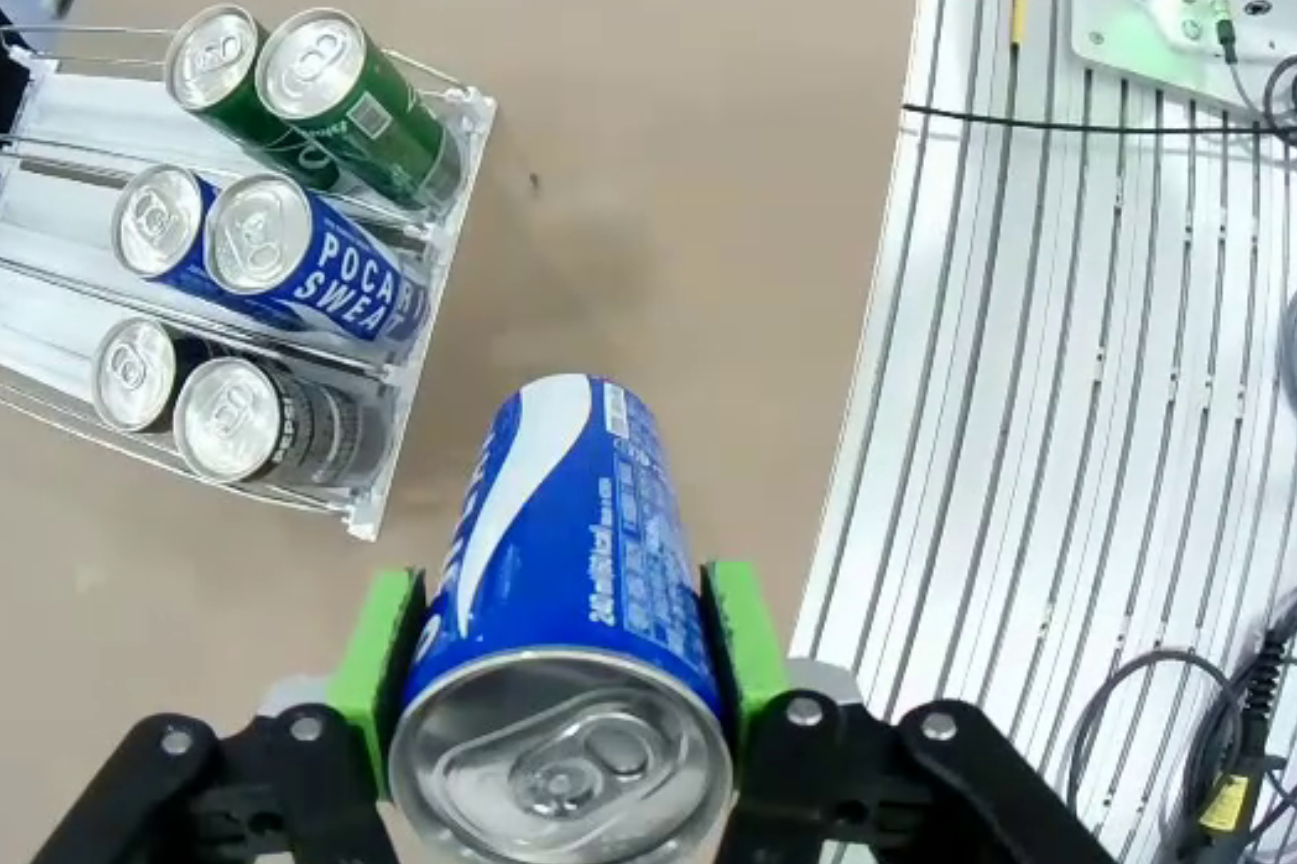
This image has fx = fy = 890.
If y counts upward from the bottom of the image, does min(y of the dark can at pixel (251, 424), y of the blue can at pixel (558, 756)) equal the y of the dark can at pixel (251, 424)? no
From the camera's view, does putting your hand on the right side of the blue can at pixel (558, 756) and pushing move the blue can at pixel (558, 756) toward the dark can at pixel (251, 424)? yes
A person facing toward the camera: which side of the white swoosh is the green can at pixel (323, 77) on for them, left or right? right
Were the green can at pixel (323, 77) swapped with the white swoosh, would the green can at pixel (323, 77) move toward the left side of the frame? no
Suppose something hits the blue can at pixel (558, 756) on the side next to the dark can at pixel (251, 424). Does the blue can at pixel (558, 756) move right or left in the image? right
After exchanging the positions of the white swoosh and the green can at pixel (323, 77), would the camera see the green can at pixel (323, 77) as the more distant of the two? no
